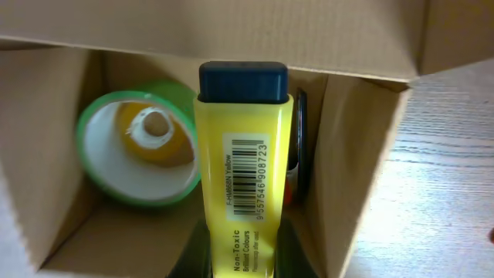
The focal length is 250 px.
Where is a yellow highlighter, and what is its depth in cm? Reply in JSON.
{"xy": [244, 101], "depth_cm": 6.4}
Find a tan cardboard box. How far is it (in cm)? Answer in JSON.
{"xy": [357, 46], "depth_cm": 10.7}
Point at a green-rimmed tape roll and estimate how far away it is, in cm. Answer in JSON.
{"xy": [144, 184], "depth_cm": 20.8}
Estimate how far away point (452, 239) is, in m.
0.268
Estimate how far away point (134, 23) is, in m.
0.106
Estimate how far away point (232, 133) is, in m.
0.067
